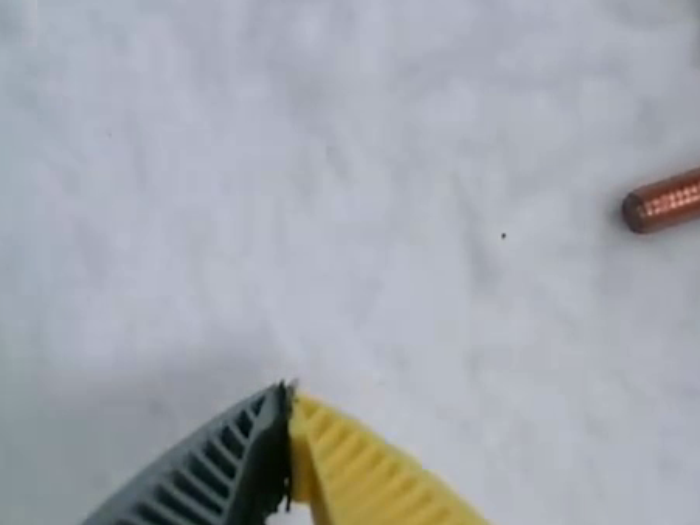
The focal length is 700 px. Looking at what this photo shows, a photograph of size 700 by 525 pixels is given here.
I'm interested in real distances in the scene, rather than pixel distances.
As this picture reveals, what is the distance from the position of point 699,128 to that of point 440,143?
54mm

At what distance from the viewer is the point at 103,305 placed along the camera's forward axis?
0.477 ft

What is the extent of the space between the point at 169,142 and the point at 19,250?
0.129ft

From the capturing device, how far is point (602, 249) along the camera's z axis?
0.480 feet

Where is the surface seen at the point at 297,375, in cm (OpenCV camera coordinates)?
(-1.1, 2.3, 14.2)

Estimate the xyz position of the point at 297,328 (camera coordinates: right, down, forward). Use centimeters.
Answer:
(-1.1, 1.4, 14.4)

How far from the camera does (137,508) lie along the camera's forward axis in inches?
3.68

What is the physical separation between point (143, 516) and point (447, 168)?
0.303 ft

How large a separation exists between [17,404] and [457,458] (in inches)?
3.55

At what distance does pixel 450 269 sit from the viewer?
14.6 cm

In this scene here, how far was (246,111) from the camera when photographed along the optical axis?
0.153 meters

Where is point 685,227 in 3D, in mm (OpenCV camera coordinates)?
(69, -7, 147)

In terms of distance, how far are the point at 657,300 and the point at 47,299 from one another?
0.413 ft

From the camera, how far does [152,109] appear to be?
0.504ft

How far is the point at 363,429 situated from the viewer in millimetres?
116

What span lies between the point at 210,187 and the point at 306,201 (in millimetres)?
21

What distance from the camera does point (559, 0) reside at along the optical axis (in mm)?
156

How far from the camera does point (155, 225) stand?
149 millimetres
